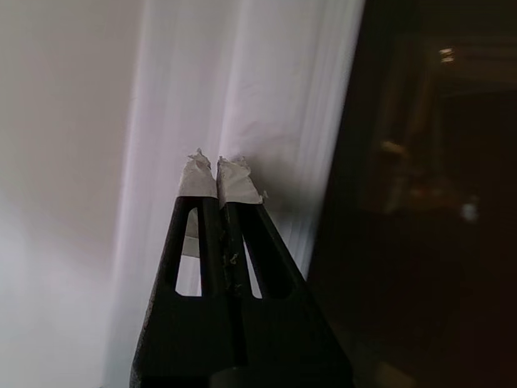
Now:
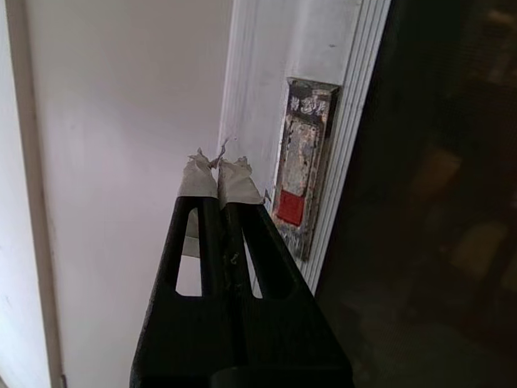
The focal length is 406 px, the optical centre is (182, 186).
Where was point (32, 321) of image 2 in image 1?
out of view
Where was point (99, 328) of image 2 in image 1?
out of view
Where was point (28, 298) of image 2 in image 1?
out of view
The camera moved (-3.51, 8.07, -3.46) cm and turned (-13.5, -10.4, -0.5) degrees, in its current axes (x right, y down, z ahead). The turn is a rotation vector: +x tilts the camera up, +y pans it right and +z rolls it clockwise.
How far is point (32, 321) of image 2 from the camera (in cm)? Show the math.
Same point in image 1: out of view, so can't triangulate
Estimated depth ≈ 109.8 cm
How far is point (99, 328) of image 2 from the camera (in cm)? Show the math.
Same point in image 1: out of view, so can't triangulate
Estimated depth ≈ 88.4 cm
